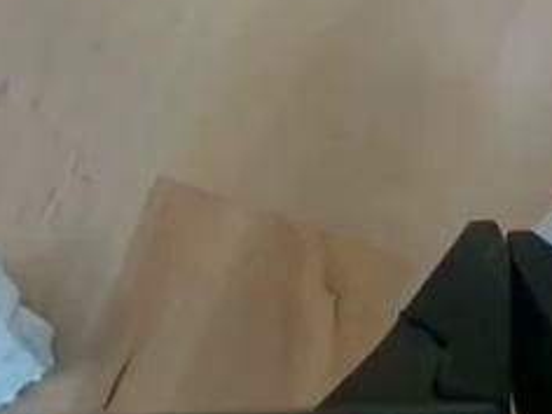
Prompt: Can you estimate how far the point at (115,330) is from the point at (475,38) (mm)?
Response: 72 millimeters

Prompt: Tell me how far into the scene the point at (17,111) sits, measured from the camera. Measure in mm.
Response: 125 millimeters

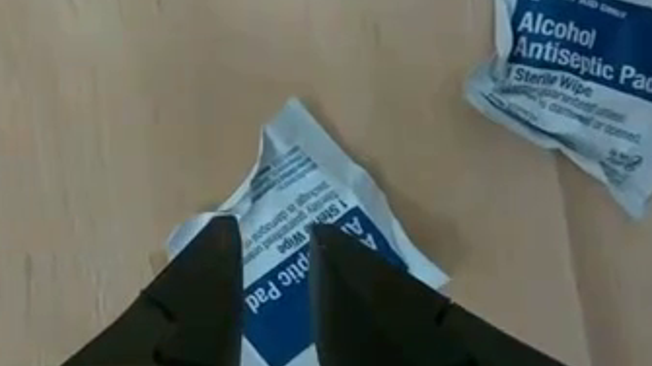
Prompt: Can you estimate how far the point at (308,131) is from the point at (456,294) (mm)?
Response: 47 millimeters

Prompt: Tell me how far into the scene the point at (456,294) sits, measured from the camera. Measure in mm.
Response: 141 millimeters

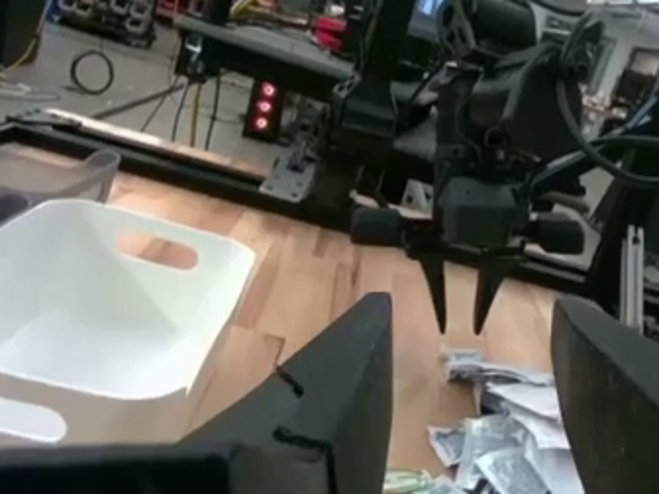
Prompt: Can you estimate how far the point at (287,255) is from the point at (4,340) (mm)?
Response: 241 millimeters

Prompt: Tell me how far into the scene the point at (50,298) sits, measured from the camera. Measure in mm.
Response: 417 millimeters

